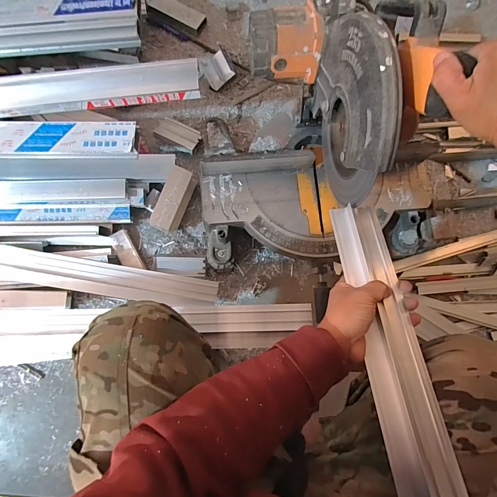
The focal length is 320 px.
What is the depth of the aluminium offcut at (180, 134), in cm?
80.1
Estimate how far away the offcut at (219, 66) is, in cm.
81.4
